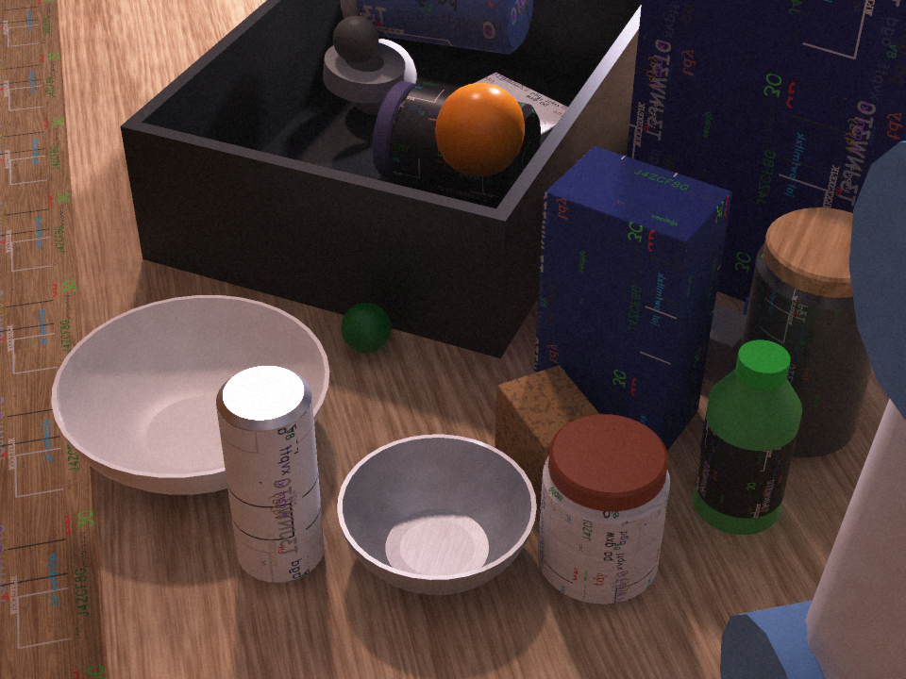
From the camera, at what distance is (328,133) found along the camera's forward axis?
4.063 ft

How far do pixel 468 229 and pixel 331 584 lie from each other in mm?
257

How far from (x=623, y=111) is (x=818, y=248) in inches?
13.55

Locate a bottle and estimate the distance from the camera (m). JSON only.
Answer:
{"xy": [747, 442], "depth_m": 0.832}

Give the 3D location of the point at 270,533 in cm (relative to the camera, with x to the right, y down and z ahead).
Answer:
(-10.6, 11.2, 81.6)

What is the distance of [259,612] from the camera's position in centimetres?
83.3

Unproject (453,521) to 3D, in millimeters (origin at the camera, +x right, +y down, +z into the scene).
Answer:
(0, 114, 884)

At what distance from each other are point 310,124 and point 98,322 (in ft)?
1.005

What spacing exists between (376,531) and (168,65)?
64.0 centimetres

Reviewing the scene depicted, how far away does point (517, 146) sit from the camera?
1.049 m

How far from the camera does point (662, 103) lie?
100.6 cm

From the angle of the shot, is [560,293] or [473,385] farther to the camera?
[473,385]

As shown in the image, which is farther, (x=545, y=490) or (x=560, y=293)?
(x=560, y=293)

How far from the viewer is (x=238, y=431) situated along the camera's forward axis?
0.768 meters

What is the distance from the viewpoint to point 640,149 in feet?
3.412

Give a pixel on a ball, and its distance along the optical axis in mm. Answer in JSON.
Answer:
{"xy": [365, 327], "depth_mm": 990}

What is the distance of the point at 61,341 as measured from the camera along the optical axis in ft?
7.765

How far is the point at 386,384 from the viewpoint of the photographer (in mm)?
989

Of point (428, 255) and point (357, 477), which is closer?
point (357, 477)
